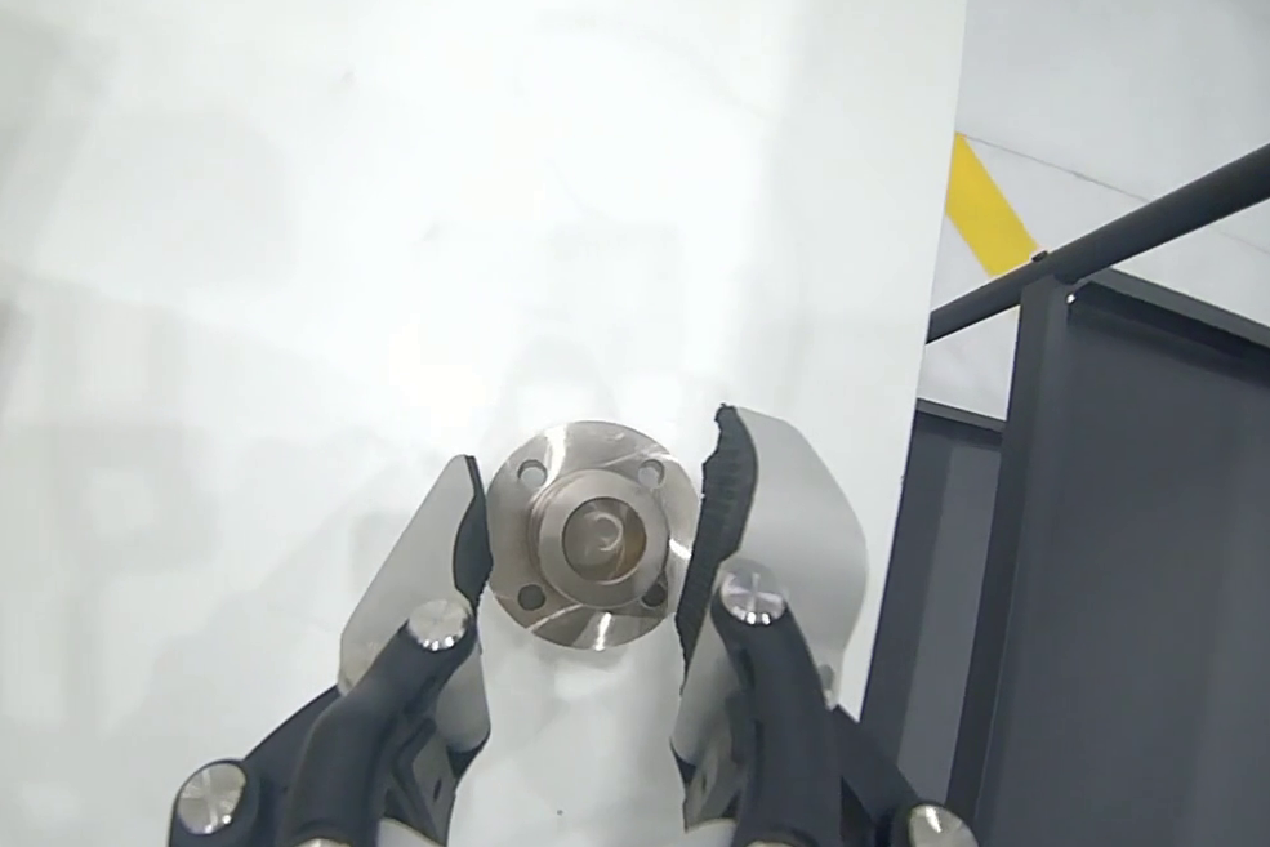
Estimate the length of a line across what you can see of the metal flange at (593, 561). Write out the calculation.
Physical size ≈ 5.0 cm
Endpoints: (593, 422), (593, 650)
Size in pixels = 650 - 422 = 228 px
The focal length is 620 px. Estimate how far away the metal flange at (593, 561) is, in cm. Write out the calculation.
Distance from the camera = focal length · physical size / size in pixels = 620 · 5.0 / 228 = 13.6 cm
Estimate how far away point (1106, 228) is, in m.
0.364
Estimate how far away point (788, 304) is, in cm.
17.1
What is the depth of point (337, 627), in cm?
15.4
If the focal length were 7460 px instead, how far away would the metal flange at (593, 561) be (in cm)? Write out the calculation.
Distance from the camera = focal length · physical size / size in pixels = 7460 · 5.0 / 228 = 163.6 cm
